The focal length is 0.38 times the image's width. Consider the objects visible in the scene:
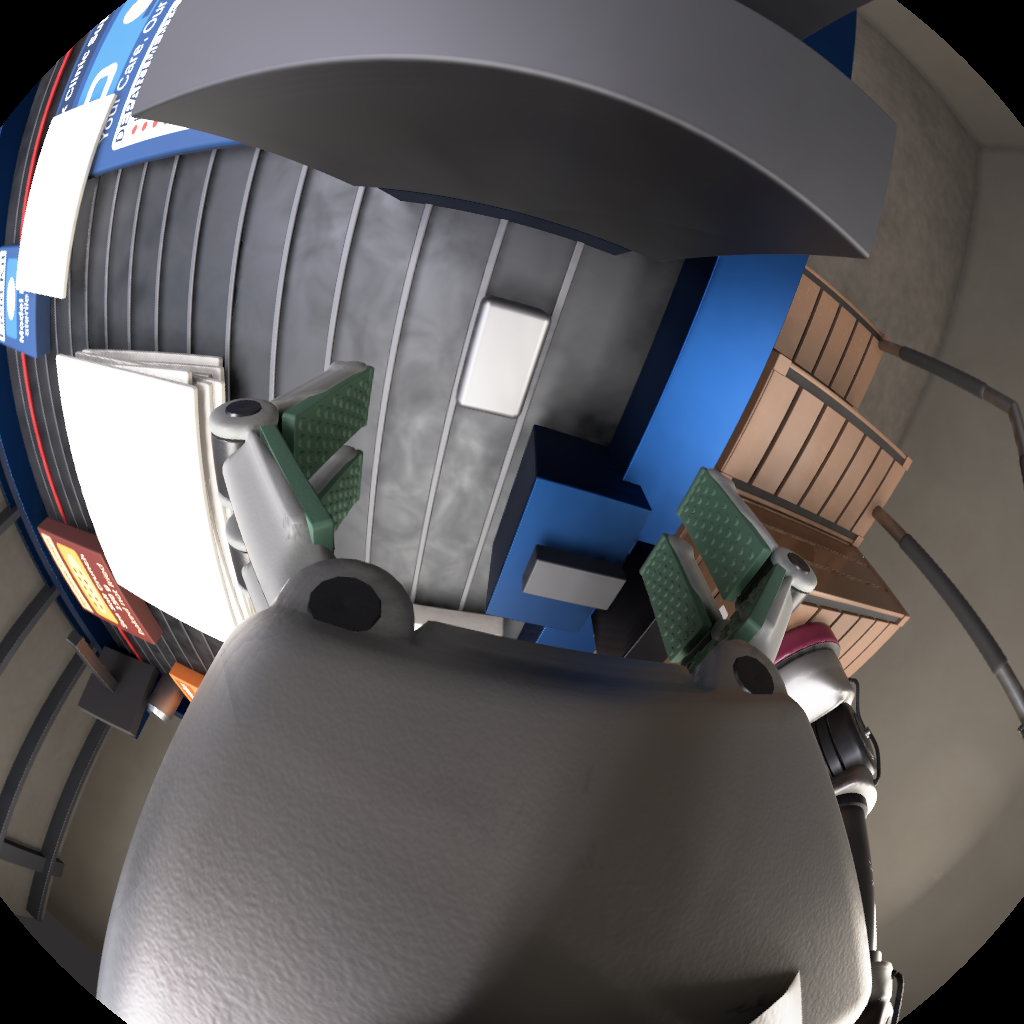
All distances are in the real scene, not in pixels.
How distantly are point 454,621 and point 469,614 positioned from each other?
2.4cm

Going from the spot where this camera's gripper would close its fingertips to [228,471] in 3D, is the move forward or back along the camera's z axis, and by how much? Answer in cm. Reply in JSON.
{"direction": "back", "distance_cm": 6.9}

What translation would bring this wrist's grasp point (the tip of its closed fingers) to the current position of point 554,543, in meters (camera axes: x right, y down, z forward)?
(0.030, 0.037, 0.188)

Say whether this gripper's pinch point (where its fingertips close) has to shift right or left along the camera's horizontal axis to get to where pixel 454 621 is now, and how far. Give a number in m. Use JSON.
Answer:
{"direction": "left", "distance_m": 0.081}

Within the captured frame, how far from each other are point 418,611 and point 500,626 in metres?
0.113

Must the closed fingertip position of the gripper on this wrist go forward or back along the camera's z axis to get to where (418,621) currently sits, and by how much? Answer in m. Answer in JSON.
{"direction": "forward", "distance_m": 0.358}

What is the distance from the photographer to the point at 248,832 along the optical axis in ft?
0.052

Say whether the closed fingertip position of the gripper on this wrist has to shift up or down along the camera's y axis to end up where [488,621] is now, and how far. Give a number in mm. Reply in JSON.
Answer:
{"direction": "down", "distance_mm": 158}

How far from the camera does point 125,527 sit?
382 millimetres

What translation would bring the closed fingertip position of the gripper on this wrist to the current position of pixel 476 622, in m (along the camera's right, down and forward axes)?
(-0.052, 0.159, 0.373)

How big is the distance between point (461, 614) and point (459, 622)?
0.048 feet

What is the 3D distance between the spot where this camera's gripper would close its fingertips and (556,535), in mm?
189

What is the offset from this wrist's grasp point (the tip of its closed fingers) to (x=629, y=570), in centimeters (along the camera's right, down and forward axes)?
(9.4, 6.0, 18.2)

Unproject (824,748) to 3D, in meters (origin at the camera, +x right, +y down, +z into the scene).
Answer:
(0.400, 0.303, 0.311)

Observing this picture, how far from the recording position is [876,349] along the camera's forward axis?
1.954 feet

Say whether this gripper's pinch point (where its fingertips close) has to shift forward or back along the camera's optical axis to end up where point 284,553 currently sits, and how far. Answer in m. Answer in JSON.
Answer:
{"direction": "back", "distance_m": 0.082}

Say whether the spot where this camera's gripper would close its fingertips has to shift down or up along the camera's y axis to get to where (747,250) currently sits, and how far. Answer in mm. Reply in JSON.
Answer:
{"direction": "up", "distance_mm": 99}

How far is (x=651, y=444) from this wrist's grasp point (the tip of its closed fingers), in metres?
0.216

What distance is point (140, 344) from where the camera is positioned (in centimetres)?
30.6

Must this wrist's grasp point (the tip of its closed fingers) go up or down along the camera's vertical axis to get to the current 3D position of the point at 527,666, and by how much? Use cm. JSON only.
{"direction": "down", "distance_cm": 2.8}
